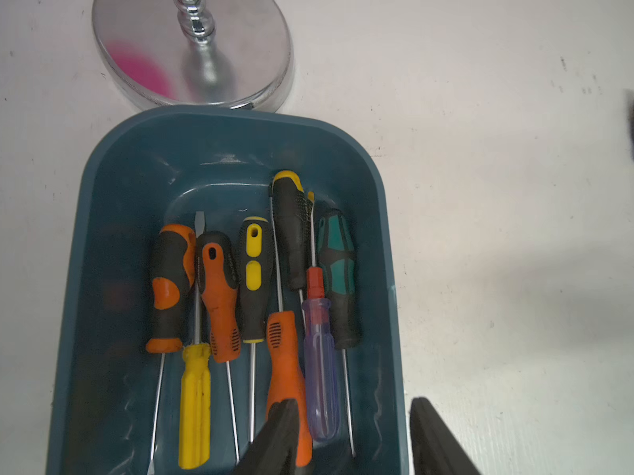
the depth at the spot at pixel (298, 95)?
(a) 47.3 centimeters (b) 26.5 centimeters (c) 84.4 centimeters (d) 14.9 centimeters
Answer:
(b) 26.5 centimeters
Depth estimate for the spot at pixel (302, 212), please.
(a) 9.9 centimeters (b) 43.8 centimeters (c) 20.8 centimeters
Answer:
(c) 20.8 centimeters
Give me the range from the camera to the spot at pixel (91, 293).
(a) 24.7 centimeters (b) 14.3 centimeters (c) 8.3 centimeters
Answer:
(b) 14.3 centimeters
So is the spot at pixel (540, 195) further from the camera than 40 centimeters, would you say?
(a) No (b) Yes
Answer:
(a) No
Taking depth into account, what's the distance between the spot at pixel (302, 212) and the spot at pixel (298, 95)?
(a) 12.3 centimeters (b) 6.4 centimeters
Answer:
(a) 12.3 centimeters
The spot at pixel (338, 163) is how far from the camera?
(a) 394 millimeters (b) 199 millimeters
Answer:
(b) 199 millimeters
